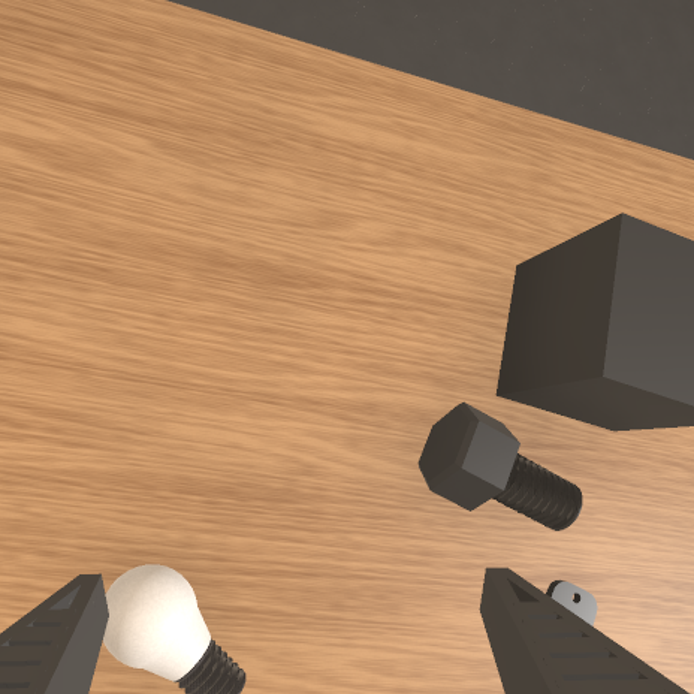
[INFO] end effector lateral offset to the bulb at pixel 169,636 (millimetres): left 36
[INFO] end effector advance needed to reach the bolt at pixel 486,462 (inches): 2.9
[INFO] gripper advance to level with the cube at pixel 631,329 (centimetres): 8.3
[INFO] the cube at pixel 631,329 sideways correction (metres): right 0.113
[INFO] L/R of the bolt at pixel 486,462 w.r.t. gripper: right
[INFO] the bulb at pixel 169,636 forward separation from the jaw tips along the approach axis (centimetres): 2.4
